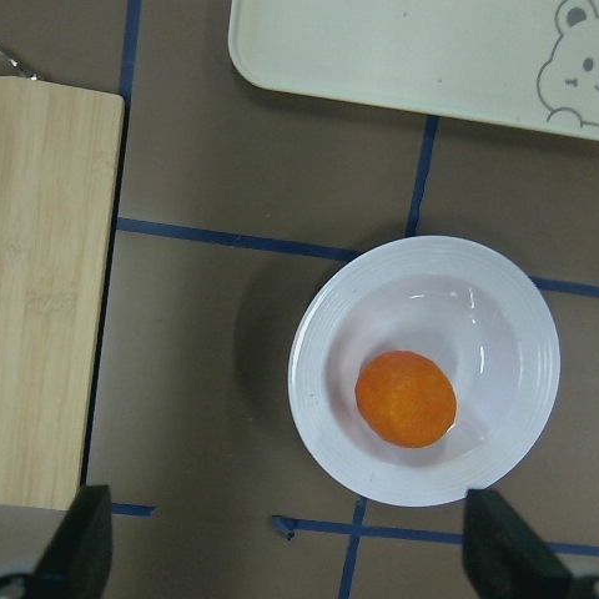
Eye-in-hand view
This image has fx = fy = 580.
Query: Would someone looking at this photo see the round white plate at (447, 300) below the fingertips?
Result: No.
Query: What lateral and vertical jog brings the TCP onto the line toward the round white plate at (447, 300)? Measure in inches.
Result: Move the gripper 6.2 inches right and 0.9 inches up.
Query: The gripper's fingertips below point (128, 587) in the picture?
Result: No.
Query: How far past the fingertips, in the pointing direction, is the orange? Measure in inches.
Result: 10.3 inches more.
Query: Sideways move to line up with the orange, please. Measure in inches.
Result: Probably 4.3 inches right.
